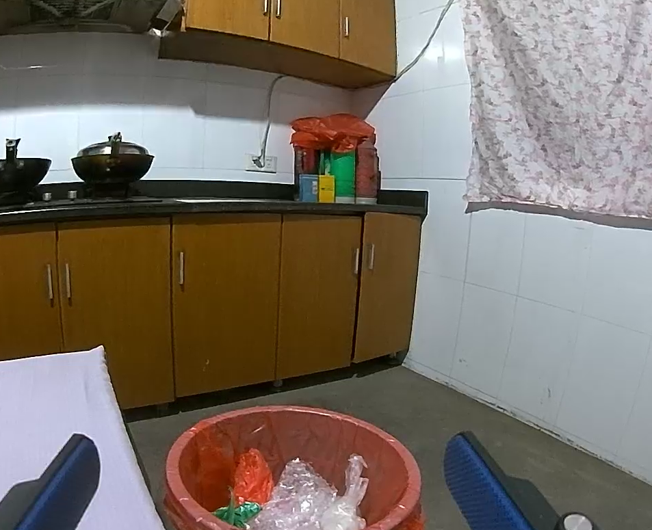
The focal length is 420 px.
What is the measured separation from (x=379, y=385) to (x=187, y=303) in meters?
0.89

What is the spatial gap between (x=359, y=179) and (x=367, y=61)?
1.940 feet

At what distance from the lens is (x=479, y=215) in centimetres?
162.9

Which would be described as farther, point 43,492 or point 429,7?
point 429,7

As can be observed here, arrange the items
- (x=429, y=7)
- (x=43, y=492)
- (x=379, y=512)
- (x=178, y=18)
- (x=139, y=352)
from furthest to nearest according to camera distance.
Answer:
(x=429, y=7) → (x=178, y=18) → (x=139, y=352) → (x=379, y=512) → (x=43, y=492)

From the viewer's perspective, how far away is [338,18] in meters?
1.73

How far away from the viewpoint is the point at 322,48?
1.70 m

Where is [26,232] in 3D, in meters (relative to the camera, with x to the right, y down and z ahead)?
(-0.857, -0.123, 0.998)

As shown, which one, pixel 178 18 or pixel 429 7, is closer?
pixel 178 18

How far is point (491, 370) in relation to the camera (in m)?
1.58

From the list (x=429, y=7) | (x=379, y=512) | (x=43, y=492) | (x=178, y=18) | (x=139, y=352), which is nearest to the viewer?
(x=43, y=492)

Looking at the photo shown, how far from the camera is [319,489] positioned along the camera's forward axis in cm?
43.5

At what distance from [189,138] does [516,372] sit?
5.538 ft

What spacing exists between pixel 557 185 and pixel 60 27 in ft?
6.62

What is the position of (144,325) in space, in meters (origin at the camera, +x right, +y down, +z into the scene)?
(-0.576, 0.184, 1.247)

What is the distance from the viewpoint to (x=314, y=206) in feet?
5.09

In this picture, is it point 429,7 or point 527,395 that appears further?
point 429,7

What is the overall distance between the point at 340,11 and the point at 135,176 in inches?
47.60

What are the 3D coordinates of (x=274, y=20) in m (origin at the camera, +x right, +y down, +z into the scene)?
(-0.180, -1.040, 1.557)

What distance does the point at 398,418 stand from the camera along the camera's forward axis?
57.73 inches

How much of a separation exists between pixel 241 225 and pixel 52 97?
3.361ft

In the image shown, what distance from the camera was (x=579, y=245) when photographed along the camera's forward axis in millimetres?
1275

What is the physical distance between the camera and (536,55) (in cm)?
132.2
